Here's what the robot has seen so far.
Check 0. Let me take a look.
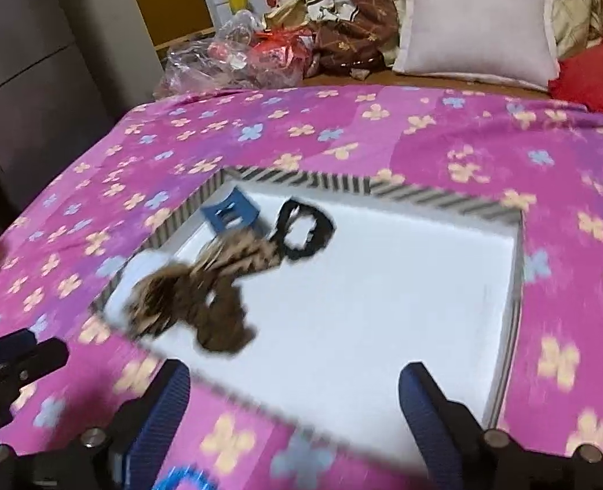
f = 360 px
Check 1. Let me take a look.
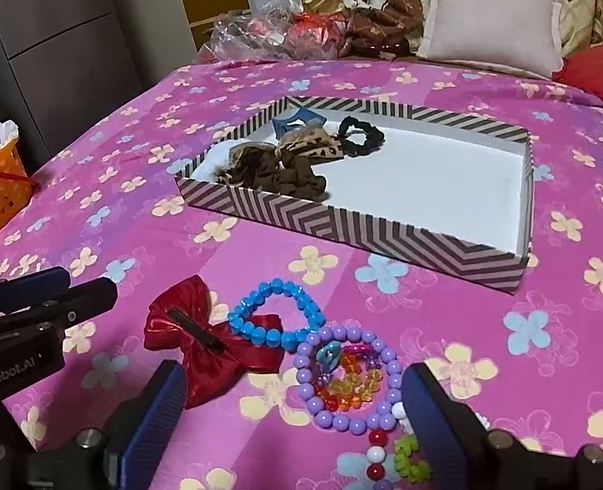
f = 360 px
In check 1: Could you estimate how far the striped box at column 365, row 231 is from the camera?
10.2 inches
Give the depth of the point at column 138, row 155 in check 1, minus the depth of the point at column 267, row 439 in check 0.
11.9 inches
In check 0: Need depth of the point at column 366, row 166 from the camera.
15.9 inches
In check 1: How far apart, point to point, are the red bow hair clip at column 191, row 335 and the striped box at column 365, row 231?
5.7 inches
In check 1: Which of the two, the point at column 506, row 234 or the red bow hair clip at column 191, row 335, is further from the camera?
the point at column 506, row 234
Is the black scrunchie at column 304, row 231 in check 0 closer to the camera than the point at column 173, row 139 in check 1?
yep
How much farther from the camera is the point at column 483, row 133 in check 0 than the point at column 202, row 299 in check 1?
5.9 inches
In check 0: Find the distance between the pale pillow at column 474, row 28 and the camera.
25.5 inches
